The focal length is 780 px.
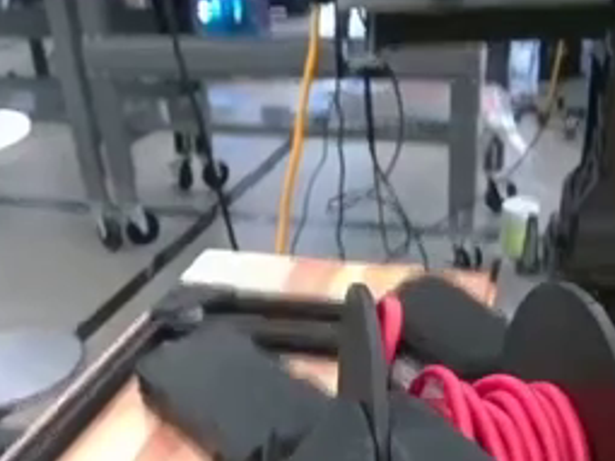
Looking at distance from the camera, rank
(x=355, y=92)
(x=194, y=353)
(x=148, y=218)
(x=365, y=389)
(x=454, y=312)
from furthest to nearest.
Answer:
(x=148, y=218)
(x=355, y=92)
(x=194, y=353)
(x=454, y=312)
(x=365, y=389)

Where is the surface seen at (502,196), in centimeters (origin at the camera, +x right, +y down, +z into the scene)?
(58.9, -9.7, 239.3)

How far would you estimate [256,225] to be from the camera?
277.5 centimetres

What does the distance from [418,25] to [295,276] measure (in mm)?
332

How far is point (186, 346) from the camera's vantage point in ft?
2.034

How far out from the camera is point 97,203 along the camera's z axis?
274.0 centimetres

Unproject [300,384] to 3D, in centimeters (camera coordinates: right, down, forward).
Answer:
(-0.6, 11.1, 55.2)

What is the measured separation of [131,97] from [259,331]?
2187 millimetres

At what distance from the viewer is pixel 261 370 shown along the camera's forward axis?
57.4cm

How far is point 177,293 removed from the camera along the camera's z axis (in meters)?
0.741

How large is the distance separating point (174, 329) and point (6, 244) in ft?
7.682

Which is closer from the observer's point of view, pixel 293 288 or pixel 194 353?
pixel 194 353

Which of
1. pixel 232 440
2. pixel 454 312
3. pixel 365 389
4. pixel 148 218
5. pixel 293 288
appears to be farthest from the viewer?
pixel 148 218

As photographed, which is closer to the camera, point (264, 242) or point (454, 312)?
point (454, 312)

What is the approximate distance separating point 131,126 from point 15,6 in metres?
1.086

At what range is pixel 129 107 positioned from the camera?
8.932ft

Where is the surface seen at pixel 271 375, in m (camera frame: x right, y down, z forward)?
(-0.027, 0.107, 0.568)

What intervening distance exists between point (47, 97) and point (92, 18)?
0.969m

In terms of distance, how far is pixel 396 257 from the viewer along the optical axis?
2255 mm

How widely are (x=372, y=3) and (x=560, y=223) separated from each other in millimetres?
443

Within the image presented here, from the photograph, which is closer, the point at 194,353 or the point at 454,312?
the point at 454,312

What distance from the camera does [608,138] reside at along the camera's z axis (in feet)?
1.681

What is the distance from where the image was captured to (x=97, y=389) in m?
0.609
